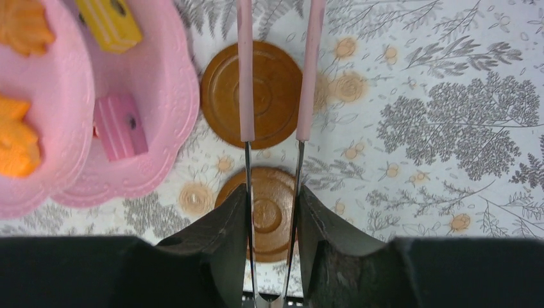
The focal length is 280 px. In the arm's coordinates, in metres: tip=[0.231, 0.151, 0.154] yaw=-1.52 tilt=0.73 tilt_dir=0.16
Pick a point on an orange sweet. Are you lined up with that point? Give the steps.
Orange sweet: pixel (19, 150)
Where the gripper would land, going straight down: (288, 153)
Offset right in the picture: about -0.185 m
Offset up in the picture: about 0.016 m
Picture right, in the arm's axes = (cos(yaw), sin(yaw)) = (cos(-1.52), sin(-1.52)) = (0.051, -0.999)
Picture up, in the arm's axes = (-sin(yaw), cos(yaw)) = (0.999, 0.051)
Move = offset right * picture right + offset up * picture up = -0.185 * (0.051, -0.999) + 0.016 * (0.999, 0.051) = (0.007, 0.186) m
New position = tip + move = (0.231, 0.151) + (0.007, 0.186) = (0.238, 0.337) m
Length of the move = sqrt(0.007^2 + 0.186^2) = 0.186 m
Lined up (within 0.02 m)? 0.186 >= 0.02, so no
